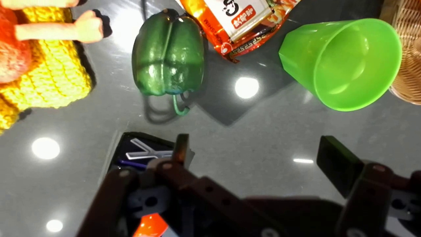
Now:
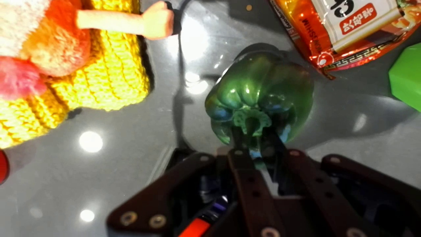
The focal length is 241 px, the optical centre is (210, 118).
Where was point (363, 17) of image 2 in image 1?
[246, 15]
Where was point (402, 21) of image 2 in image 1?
[273, 16]
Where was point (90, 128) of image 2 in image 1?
[43, 125]
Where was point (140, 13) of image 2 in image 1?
[73, 21]
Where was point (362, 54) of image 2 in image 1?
[252, 42]
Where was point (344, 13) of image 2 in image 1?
[233, 13]
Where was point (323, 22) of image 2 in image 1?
[218, 20]
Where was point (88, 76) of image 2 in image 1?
[33, 79]
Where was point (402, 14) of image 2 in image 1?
[273, 12]
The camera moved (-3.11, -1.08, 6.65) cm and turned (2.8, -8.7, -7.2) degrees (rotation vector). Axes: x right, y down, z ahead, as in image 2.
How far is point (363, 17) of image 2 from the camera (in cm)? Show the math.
Match in image 1: (246, 15)
Lens distortion: small
Corrected for the turn = (246, 15) rotated by (-2.8, 8.7, 7.2) degrees = (296, 33)
Disparity in x = 296 - 363 = -67 px
Pixels from centre = 296 - 210 = 86 px
Depth = (focal length * move right - pixels from centre * move ahead) / disparity = (241 * (-3.11) - 86 * 6.65) / (-67) = (-749.51 - 571.9) / (-67) = -1321.41 / (-67) = 19.7 cm
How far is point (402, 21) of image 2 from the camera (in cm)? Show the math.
Match in image 1: (273, 16)
Lens distortion: small
Corrected for the turn = (273, 16) rotated by (-2.8, 8.7, 7.2) degrees = (325, 36)
Disparity in x = 325 - 402 = -77 px
Pixels from centre = 325 - 210 = 115 px
Depth = (focal length * move right - pixels from centre * move ahead) / disparity = (241 * (-3.11) - 115 * 6.65) / (-77) = (-749.51 - 764.75) / (-77) = -1514.26 / (-77) = 19.7 cm
